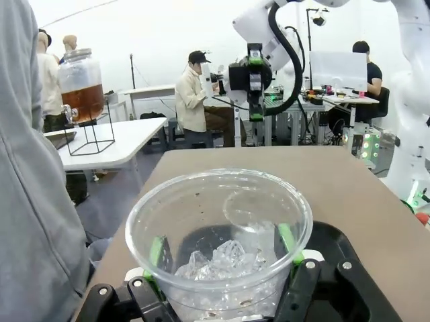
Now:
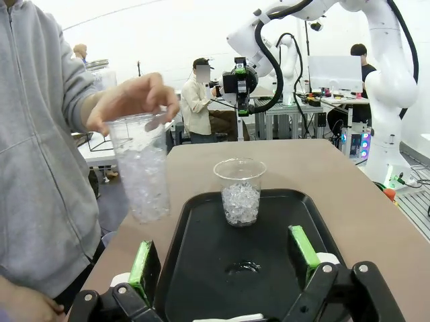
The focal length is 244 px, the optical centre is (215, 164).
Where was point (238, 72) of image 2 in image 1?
[254, 63]
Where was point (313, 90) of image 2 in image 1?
[314, 88]
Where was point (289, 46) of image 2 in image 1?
[292, 40]
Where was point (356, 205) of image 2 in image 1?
[395, 241]
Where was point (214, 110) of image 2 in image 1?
[210, 106]
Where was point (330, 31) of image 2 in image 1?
[332, 26]
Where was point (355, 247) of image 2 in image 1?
[401, 304]
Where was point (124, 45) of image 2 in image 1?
[117, 37]
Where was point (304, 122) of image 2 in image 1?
[304, 121]
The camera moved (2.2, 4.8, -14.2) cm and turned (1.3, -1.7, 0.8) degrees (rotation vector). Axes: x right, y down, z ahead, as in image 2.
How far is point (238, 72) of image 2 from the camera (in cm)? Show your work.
Match in image 1: (254, 63)
Lens distortion: too large to triangulate
Depth ≈ 52.2 cm
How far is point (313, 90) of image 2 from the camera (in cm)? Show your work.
Match in image 1: (314, 88)
Lens distortion: too large to triangulate
Depth ≈ 265.4 cm
